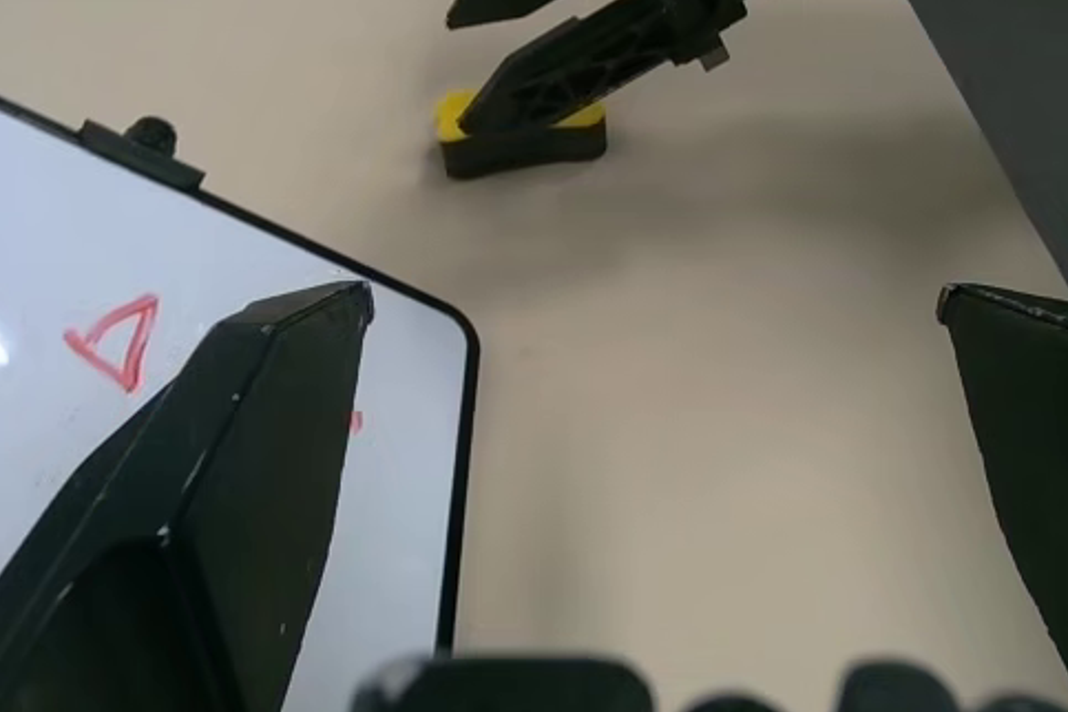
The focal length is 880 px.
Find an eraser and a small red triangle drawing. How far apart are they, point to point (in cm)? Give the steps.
Eraser: pixel (580, 135), depth ≈ 34.1 cm
Small red triangle drawing: pixel (142, 310), depth ≈ 17.9 cm
Offset in the image plane ≈ 10.4 cm
Depth offset = 34.1 - 17.9 = 16.2 cm
Distance = √(offset in the image plane² + depth offset²) = √(10.4² + 16.2²) = 19.3 cm
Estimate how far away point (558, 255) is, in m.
0.316
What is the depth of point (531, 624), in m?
0.212
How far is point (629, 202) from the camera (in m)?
0.333
